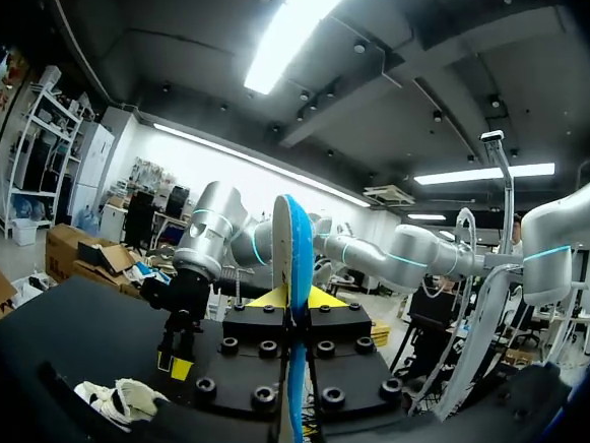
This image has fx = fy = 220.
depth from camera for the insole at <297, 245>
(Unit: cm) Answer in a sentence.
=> In camera coordinates, the insole at <297, 245> has a depth of 10.1 centimeters.
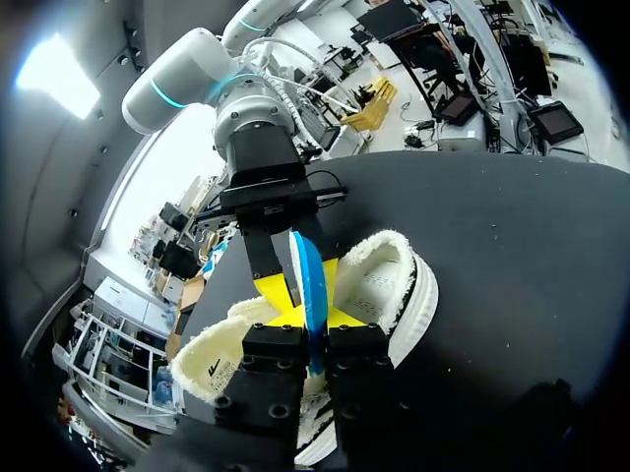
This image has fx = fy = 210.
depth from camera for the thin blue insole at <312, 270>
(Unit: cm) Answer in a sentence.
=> In camera coordinates, the thin blue insole at <312, 270> has a depth of 9.5 centimeters.
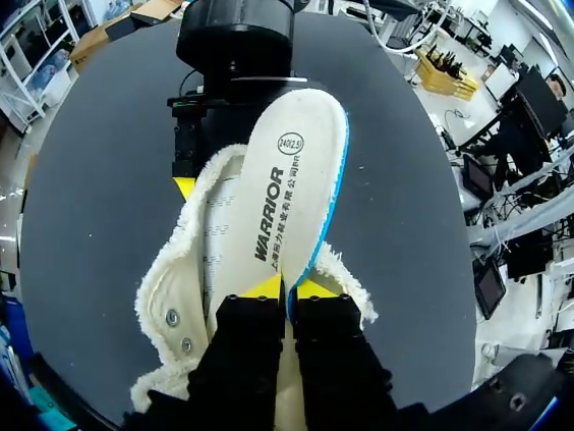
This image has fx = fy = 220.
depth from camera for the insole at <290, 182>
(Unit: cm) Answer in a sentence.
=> In camera coordinates, the insole at <290, 182> has a depth of 10.7 centimeters.
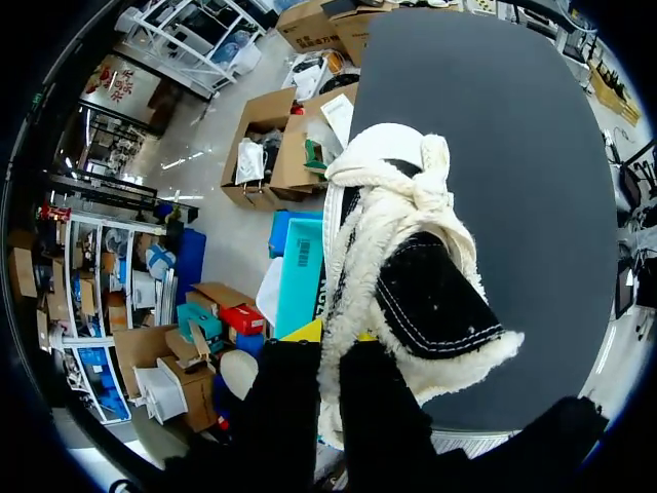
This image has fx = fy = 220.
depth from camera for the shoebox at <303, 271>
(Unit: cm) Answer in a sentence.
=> In camera coordinates, the shoebox at <303, 271> has a depth of 32.0 centimeters.
